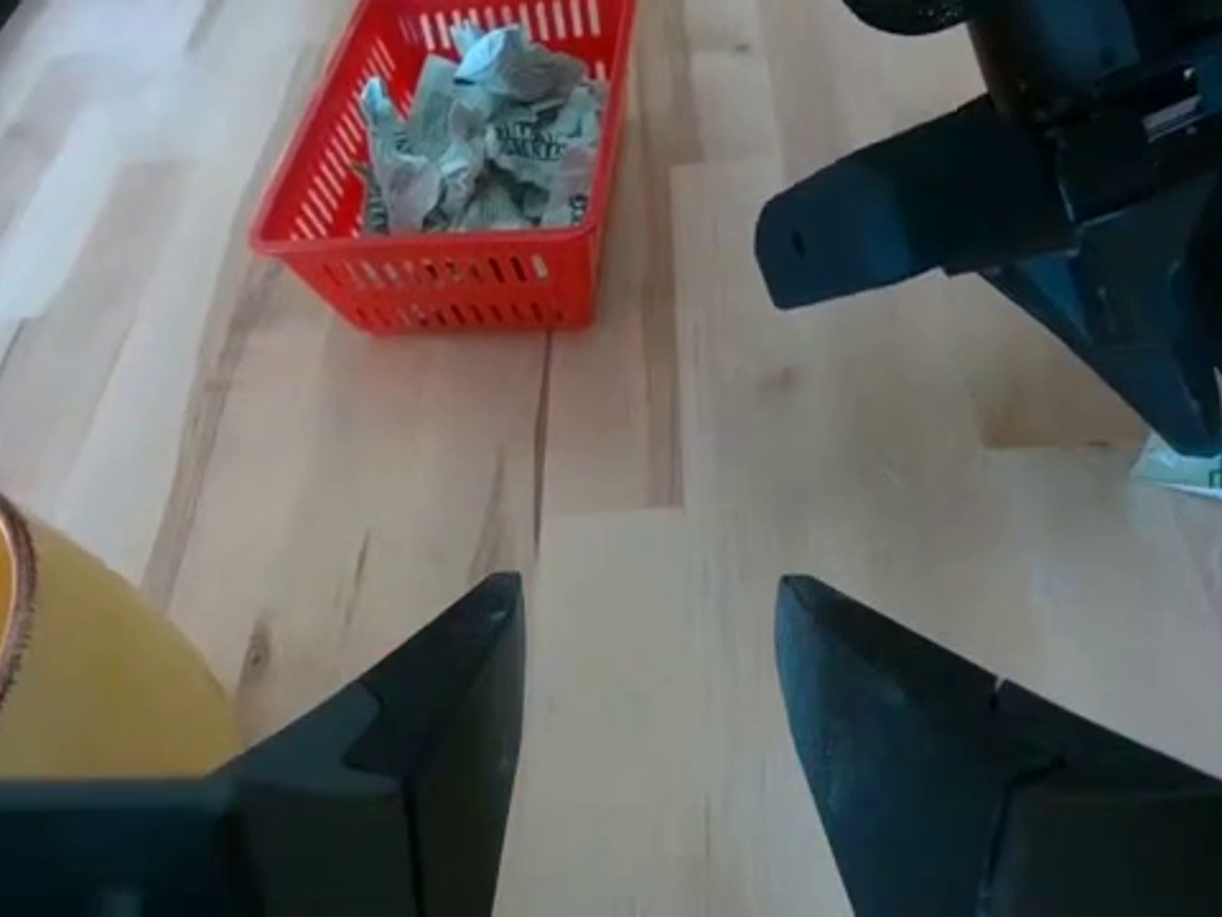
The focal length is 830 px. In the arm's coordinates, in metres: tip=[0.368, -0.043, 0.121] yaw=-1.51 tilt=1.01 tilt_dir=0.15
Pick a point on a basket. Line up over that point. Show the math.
Basket: pixel (444, 281)
Spot straight below the gripper: (685, 828)
Offset right in the picture: about -0.063 m
Offset up in the picture: about 0.156 m
Picture right, in the arm's axes = (cos(yaw), sin(yaw)) = (cos(-1.51), sin(-1.51)) = (0.061, -0.998)
Picture up, in the arm's axes = (-sin(yaw), cos(yaw)) = (0.998, 0.061)
Move = offset right * picture right + offset up * picture up = -0.063 * (0.061, -0.998) + 0.156 * (0.998, 0.061) = (0.152, 0.072) m
New position = tip + move = (0.368, -0.043) + (0.152, 0.072) = (0.520, 0.029) m
Distance to move = sqrt(0.152^2 + 0.072^2) = 0.168 m
Lined up before moving (within 0.02 m)? 0.168 >= 0.02, so no
